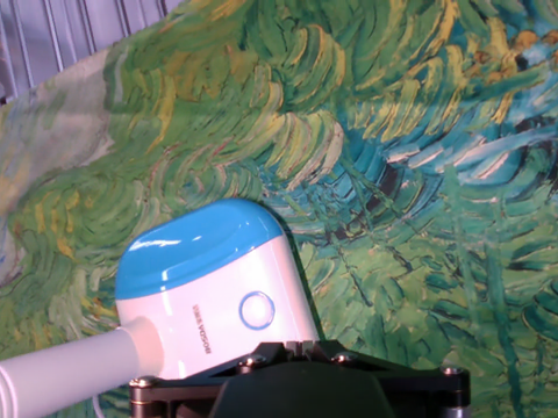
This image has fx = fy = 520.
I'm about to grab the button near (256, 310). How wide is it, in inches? The true width of the button near (256, 310) is 1.0 in.
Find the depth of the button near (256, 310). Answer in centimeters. The z-distance from the camera to the button near (256, 310) is 36.2 cm.
